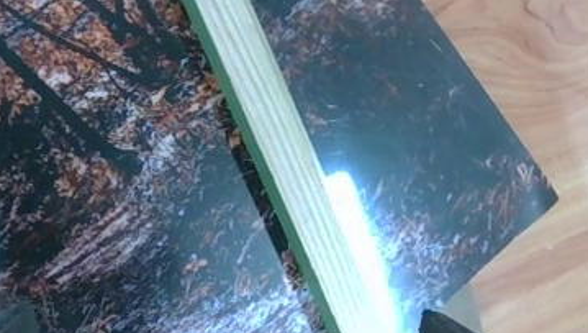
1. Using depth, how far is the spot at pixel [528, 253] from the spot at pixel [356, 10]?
12.1 centimetres
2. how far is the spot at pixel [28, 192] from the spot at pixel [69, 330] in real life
4.9 centimetres
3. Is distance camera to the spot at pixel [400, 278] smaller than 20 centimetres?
nope
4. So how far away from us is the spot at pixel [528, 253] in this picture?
29.8 centimetres
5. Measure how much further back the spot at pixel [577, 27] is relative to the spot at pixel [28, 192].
7.0 centimetres
